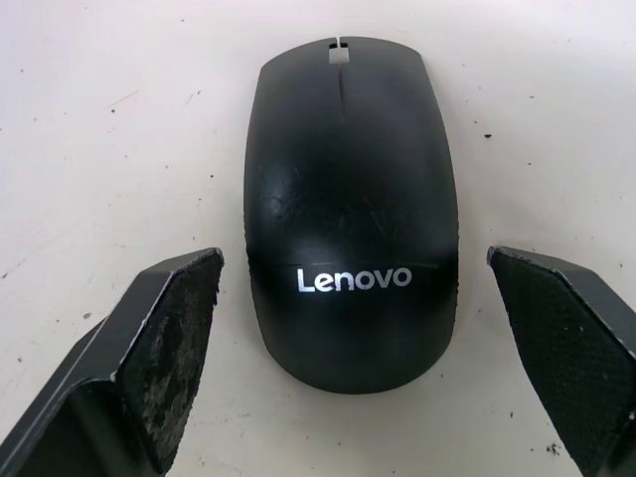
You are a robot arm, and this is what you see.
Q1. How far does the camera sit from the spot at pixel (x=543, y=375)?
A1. approx. 0.077 meters

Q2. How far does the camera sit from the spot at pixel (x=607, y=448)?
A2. approx. 0.061 meters

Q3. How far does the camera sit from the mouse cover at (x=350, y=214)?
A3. approx. 0.092 meters

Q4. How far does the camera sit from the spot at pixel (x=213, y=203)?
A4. approx. 0.121 meters

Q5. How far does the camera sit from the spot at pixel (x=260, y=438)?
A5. approx. 0.095 meters

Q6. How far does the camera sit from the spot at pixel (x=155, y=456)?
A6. approx. 0.062 meters

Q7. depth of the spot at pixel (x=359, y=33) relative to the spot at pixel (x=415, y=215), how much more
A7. approx. 0.050 meters

